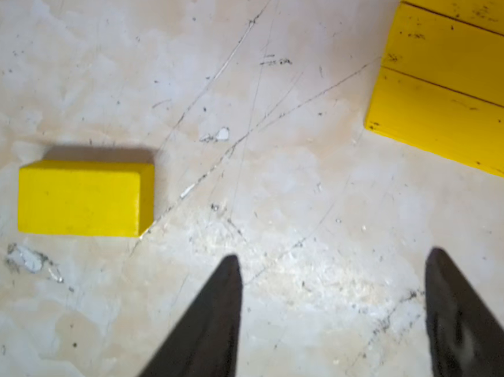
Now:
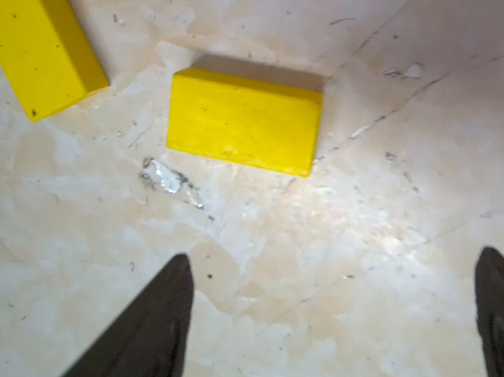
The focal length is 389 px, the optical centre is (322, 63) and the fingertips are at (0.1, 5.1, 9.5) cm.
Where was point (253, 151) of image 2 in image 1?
[90, 222]
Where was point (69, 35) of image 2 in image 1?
out of view
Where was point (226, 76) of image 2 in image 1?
[66, 162]
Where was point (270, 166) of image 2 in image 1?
[108, 232]
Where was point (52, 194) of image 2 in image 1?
out of view
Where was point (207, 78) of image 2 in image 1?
[48, 167]
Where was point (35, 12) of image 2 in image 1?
out of view
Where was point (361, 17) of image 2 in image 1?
[176, 98]
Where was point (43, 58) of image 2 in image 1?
out of view
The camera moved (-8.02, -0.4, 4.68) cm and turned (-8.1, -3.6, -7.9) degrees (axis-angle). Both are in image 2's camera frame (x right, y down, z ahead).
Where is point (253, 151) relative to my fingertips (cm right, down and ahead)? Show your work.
Same point in image 1: (90, 222)
Lens distortion: small
Corrected for the turn = (90, 222) rotated by (8.1, 3.6, 7.9) degrees = (116, 128)
Disparity in x = 116 − 253 = -137 px
Pixels from centre = 116 − 322 = -206 px
Depth = (focal length × move right − pixels from centre × move ahead) / disparity = (389 × (-8.02) − (-206) × 4.68) / (-137) = (-3119.78 − (-964.08)) / (-137) = -2155.7 / (-137) = 15.7 cm
Right of the camera ≈ -2.8 cm
Down from the camera ≈ 3.3 cm
From the fingertips = (right, down, depth) − fingertips = (-2.8, 3.3, 15.7) − (0.1, 5.1, 9.5) = (-2.9, -1.8, 6.2) cm
Between the fingers? no
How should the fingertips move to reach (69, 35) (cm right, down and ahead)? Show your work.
Same point in image 1: out of view, so can't triangulate
Depth by eye ≈ 16.6 cm
Right of the camera = (x − centre x) × depth / focal length = (69 − 322) × 16.6 / 389 = -10.8 cm
Down from the camera = (y − centre y) × depth / focal length = (35 − 63) × 16.6 / 389 = -1.2 cm
From the fingertips = (right, down, depth) − fingertips = (-10.8, -1.2, 16.6) − (0.1, 5.1, 9.5) = (-10.9, -6.3, 7.1) cm
Between the fingers? no
